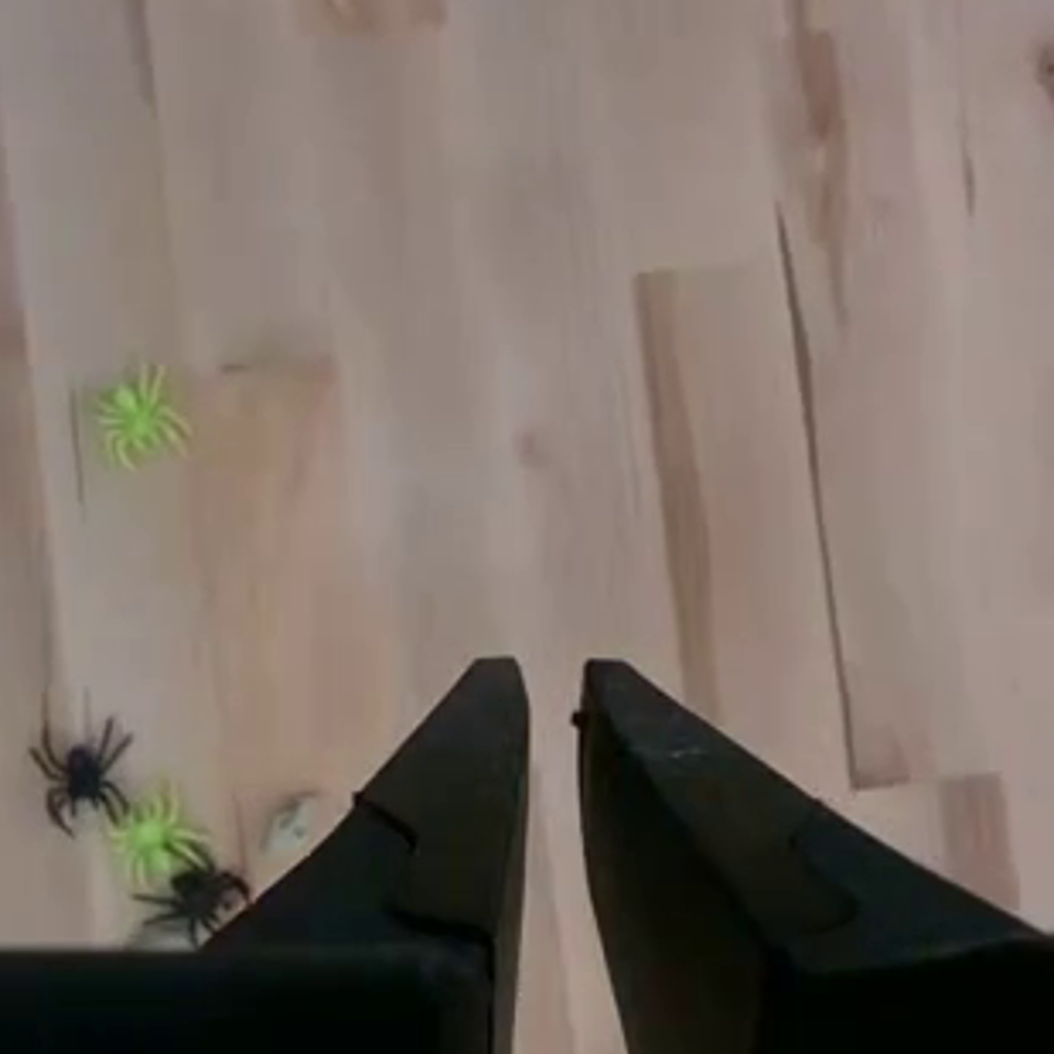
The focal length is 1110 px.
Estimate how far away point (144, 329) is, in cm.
32.2
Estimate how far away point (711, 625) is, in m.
0.317
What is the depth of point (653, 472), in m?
0.318
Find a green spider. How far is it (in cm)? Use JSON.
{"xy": [144, 428], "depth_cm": 32.1}
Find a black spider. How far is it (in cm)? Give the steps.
Position in the image: (206, 885)
Edges: (157, 930), (231, 870)
Apparent size = √((231 − 157)² + (930 − 870)²) = 95 px
Physical size ≈ 2.7 cm
Distance = focal length × physical size ÷ apparent size = 1110 × 2.7 ÷ 95 = 31.5 cm
